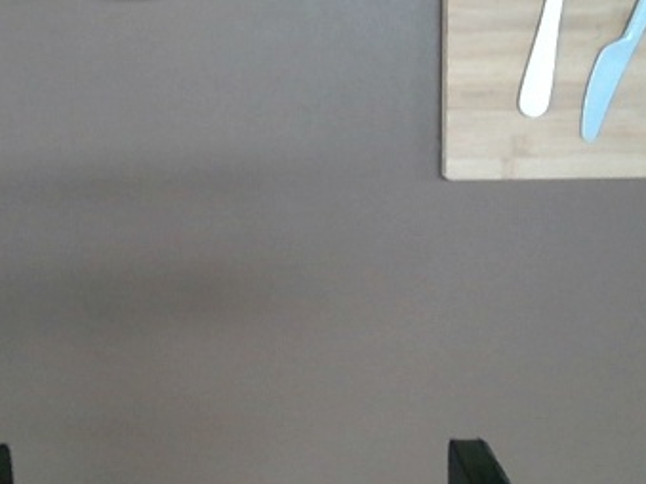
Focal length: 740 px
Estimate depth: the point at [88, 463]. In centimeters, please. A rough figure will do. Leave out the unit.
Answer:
64
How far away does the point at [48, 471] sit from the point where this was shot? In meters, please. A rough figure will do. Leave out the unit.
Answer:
0.64
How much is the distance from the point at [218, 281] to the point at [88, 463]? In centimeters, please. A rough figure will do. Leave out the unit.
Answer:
20
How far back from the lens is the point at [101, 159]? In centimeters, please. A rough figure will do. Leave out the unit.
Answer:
58
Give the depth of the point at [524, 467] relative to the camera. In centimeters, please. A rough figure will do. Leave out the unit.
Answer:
66
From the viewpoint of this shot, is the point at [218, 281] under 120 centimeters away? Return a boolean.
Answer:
True
